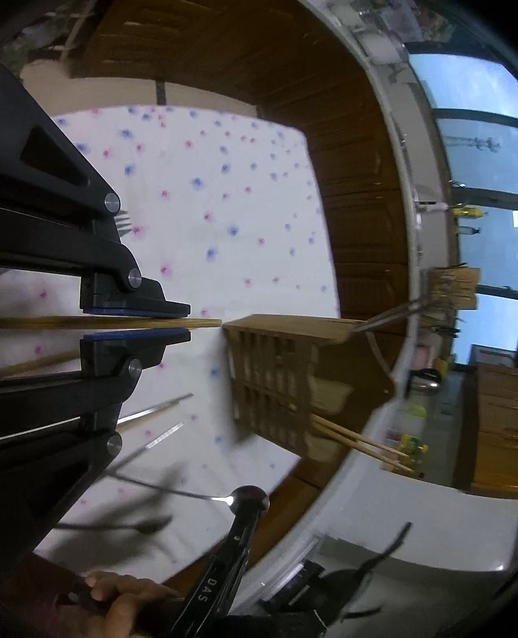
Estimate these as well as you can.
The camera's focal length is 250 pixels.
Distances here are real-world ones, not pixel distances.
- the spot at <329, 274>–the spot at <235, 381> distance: 30.5cm
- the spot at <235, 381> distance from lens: 33.3cm
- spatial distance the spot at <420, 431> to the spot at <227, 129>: 176.7cm
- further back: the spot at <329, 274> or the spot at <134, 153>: the spot at <329, 274>
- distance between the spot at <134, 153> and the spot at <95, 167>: 4.6cm
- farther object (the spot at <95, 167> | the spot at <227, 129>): the spot at <227, 129>
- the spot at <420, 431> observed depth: 124.3cm
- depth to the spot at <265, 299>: 37.0cm
